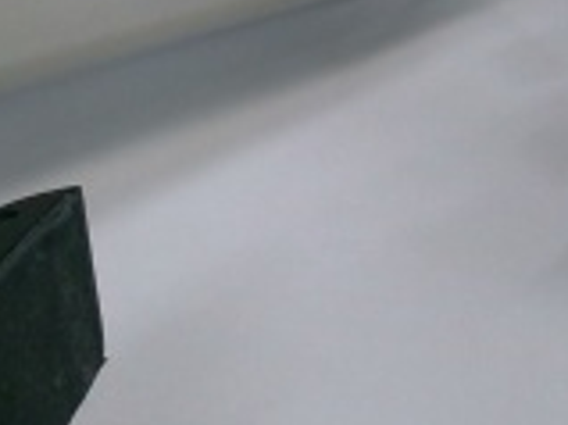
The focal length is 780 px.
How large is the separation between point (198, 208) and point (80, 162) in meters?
0.043

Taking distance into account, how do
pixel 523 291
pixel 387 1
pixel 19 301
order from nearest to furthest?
1. pixel 19 301
2. pixel 523 291
3. pixel 387 1

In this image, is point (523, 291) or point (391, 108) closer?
point (523, 291)

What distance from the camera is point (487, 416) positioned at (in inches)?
9.97

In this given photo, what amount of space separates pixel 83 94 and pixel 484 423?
18.7cm

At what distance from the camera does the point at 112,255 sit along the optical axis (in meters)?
0.254

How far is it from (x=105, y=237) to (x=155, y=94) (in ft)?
0.248

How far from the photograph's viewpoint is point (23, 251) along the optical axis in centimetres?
8.7

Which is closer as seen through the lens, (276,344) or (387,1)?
(276,344)

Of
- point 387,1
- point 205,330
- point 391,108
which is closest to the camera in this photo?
point 205,330

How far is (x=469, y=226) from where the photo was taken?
31.3cm

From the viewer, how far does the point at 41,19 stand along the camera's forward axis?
311mm

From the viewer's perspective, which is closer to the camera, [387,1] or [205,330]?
[205,330]

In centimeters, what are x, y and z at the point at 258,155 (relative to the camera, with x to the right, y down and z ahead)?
(-0.9, -2.2, 30.5)

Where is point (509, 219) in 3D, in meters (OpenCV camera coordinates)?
(0.096, 0.003, 0.324)

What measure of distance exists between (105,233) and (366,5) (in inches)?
8.16

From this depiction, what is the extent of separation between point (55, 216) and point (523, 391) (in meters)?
0.212

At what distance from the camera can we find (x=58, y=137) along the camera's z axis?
0.918ft

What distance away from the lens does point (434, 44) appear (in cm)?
39.6

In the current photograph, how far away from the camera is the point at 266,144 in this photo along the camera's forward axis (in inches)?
12.22

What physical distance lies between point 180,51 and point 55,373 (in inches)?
9.98

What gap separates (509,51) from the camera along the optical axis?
414mm

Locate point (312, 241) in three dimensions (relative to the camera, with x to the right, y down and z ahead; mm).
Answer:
(11, 11, 284)
